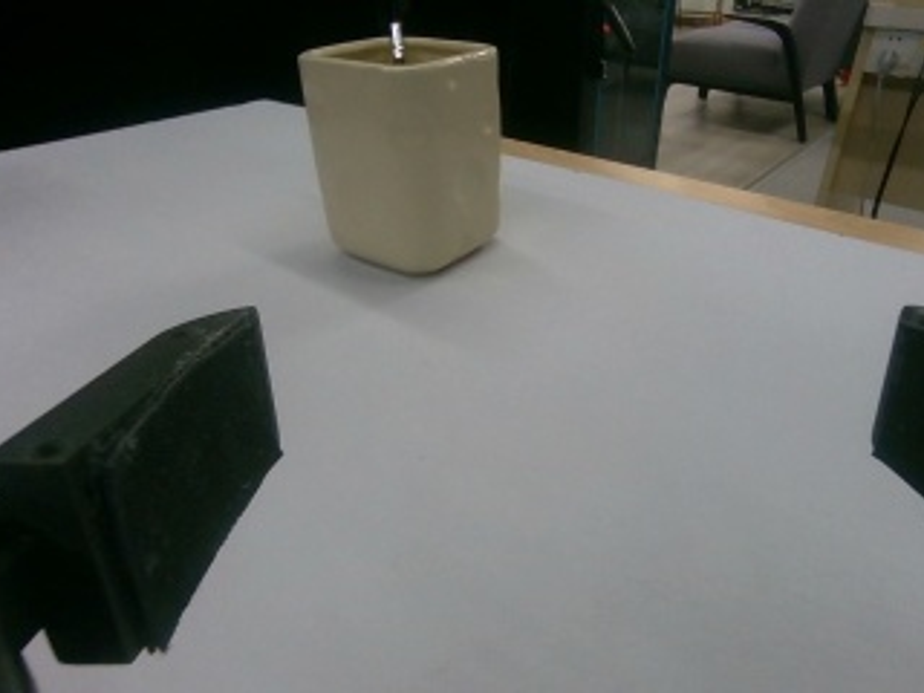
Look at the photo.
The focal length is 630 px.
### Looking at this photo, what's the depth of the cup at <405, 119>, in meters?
0.293 m

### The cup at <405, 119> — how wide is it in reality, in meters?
0.095 m

